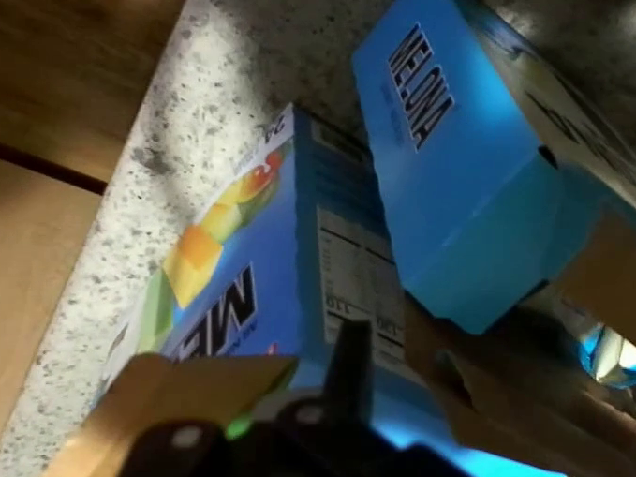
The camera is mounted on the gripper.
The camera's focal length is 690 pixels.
Question: Let me know the depth of the spot at pixel column 620, row 346. [m] Leave out the unit.
Answer: 0.265

Question: How far does the spot at pixel column 513, row 348 lie from the point of view of this shot, in m? Leave out the unit.
Answer: 0.242

Question: Depth to the spot at pixel column 508, row 344, please. [m] Leave out the unit.
Answer: 0.242

Question: How far from the spot at pixel column 7, row 186 is the spot at pixel column 513, row 348, in m? Leave out the unit.
Answer: 1.193

Question: How far is the spot at pixel column 7, row 186 from where the picture was taken, in m? Leave out the unit.
Answer: 1.271

Question: The spot at pixel column 36, row 414 to the spot at pixel column 523, row 190, how far, in m? Leave out the unit.
Answer: 0.482

Question: Which of the spot at pixel column 523, row 190 and the spot at pixel column 36, row 414 is at the front, depth-wise?
Answer: spot at pixel column 523, row 190

